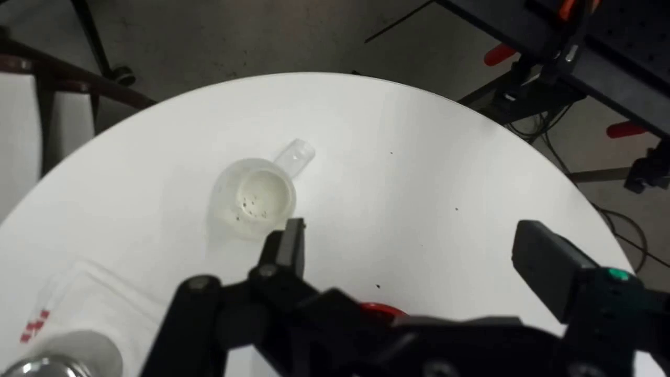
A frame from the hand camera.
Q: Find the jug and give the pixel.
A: column 256, row 196
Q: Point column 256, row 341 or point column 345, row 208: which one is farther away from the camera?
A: point column 345, row 208
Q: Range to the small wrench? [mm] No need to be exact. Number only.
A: Not in this picture.
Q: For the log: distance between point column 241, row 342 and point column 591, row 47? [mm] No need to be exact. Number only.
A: 453
